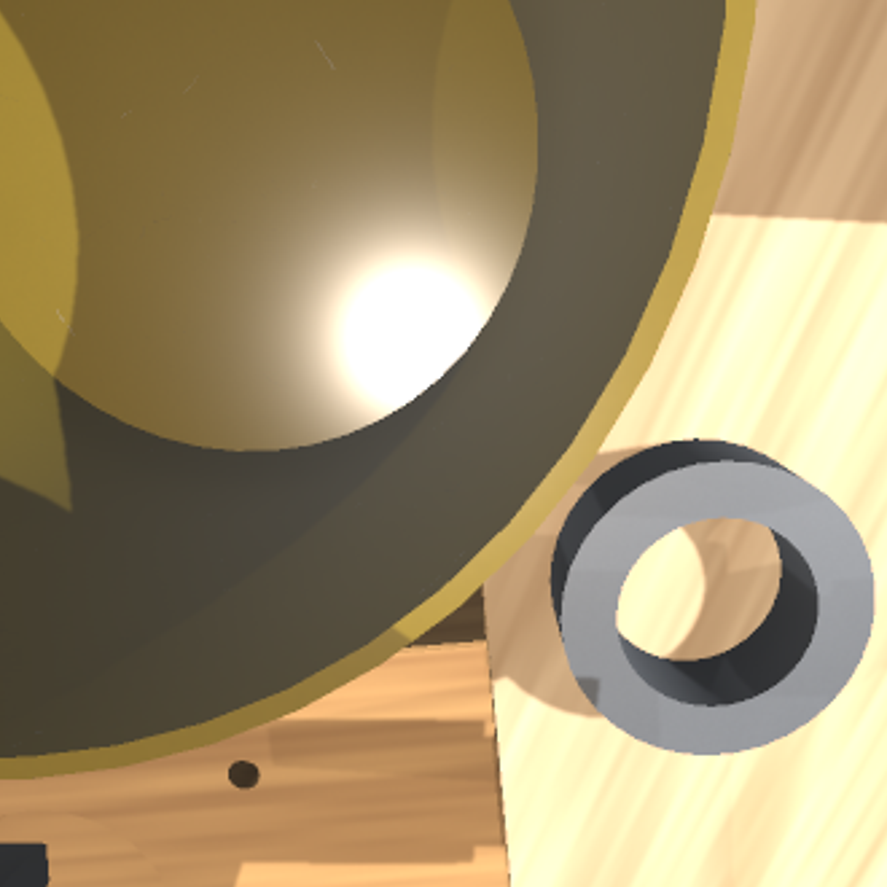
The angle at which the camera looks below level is 79°.
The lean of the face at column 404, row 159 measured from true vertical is 90°.
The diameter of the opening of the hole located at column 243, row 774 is 0.4 centimeters.
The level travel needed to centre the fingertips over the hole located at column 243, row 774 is 3.7 centimeters.
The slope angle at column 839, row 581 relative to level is 0°.
